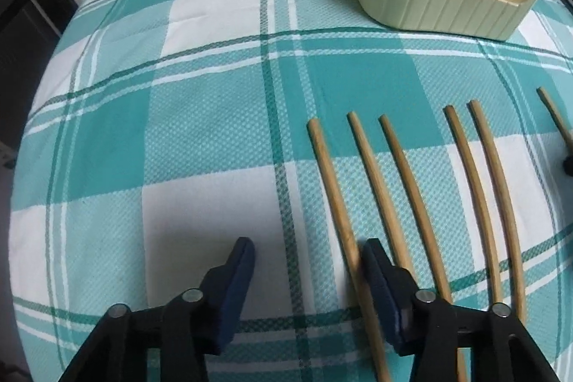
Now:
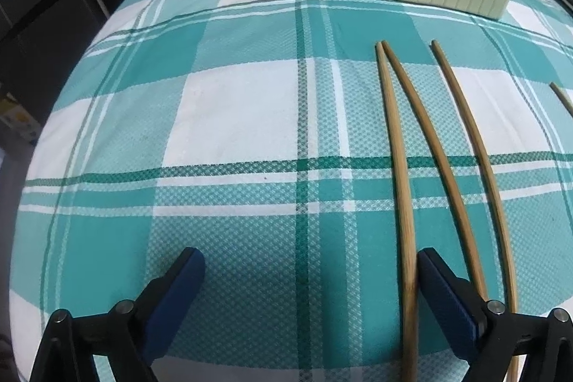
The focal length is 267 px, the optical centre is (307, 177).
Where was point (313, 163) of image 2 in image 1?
[311, 319]
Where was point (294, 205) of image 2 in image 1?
[298, 361]
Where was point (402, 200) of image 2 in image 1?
hidden
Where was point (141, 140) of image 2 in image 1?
[116, 282]
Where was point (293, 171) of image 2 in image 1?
[291, 328]
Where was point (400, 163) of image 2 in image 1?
hidden
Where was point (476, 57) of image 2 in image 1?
[489, 117]
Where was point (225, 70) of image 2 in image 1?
[186, 184]
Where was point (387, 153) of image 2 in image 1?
hidden
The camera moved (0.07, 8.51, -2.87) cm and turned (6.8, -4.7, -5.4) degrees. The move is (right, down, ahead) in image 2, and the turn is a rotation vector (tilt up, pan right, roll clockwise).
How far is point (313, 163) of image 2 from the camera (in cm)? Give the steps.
Same point in image 1: (311, 319)
Lens distortion: too large to triangulate
Depth ≈ 13.0 cm
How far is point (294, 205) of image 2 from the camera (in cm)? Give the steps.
Same point in image 1: (298, 361)
Lens distortion: too large to triangulate
Depth ≈ 12.2 cm
